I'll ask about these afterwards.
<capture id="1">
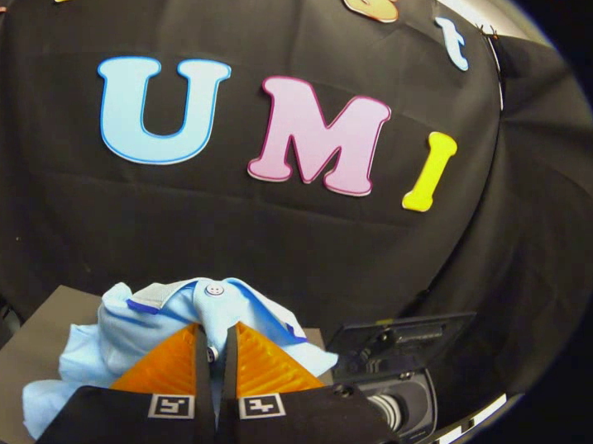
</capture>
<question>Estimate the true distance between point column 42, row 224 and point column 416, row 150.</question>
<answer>1.205 meters</answer>
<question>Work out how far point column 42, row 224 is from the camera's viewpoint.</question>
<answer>0.539 meters</answer>
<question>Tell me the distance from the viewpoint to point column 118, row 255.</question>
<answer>0.662 meters</answer>
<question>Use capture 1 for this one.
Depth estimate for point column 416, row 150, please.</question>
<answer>0.749 meters</answer>
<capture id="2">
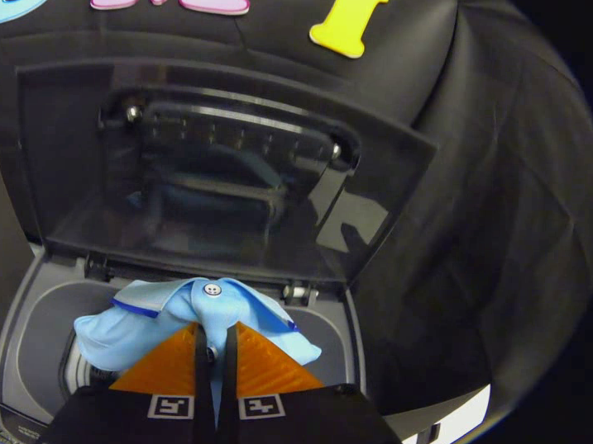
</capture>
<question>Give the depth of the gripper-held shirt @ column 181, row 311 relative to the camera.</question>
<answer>0.137 meters</answer>
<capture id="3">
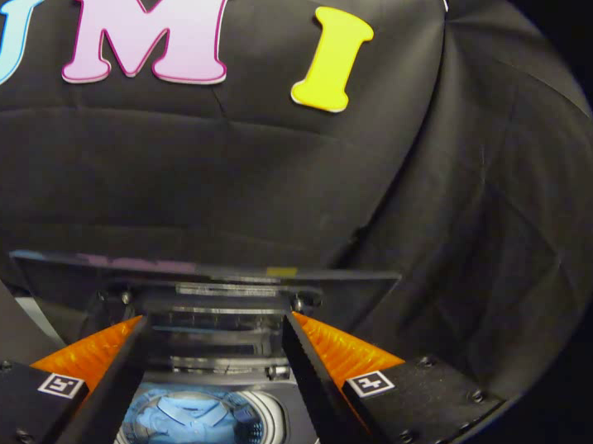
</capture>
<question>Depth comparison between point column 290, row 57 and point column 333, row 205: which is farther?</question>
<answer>point column 333, row 205</answer>
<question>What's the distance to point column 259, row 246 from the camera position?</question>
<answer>0.837 meters</answer>
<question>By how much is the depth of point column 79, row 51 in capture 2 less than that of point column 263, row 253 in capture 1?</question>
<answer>0.452 meters</answer>
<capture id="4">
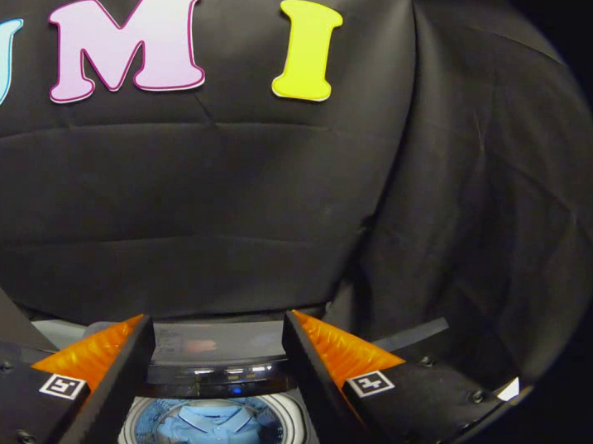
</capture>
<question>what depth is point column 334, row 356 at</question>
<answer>0.106 meters</answer>
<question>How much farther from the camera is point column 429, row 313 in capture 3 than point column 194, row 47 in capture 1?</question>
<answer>0.280 meters</answer>
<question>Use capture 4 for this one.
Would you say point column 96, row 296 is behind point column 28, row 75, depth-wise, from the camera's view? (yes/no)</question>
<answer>yes</answer>
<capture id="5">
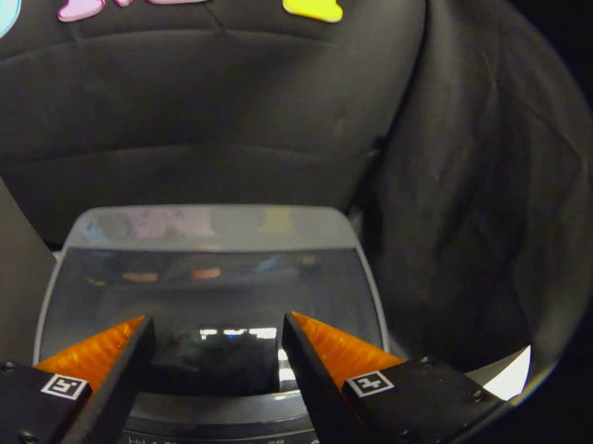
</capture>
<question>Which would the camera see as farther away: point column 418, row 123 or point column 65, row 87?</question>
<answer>point column 418, row 123</answer>
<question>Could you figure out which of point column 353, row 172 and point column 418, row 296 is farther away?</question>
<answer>point column 353, row 172</answer>
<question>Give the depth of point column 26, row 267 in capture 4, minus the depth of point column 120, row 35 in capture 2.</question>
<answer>0.197 meters</answer>
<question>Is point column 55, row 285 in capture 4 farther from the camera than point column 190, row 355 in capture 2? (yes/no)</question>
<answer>yes</answer>
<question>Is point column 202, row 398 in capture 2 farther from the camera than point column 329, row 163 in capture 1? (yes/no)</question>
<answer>no</answer>
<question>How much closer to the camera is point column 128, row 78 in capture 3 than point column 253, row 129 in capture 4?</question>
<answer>0.204 meters</answer>
